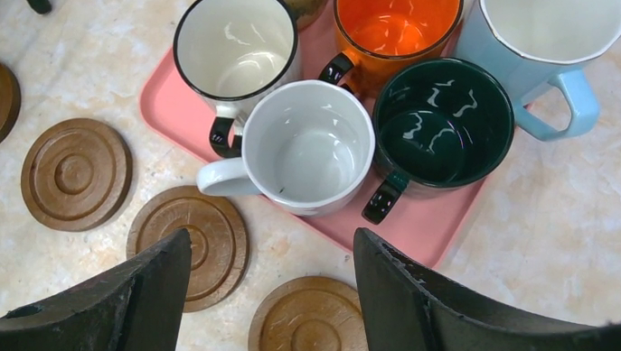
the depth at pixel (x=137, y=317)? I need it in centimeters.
8.9 cm, roughly.

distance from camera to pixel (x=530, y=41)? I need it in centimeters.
Maybe 25.7 cm.

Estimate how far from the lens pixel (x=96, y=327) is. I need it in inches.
Looks like 2.7 in.

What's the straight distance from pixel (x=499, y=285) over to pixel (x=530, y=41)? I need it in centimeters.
Roughly 18.5 cm.

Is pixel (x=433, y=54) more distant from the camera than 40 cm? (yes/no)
No.

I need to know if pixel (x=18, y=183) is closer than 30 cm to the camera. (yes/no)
No.

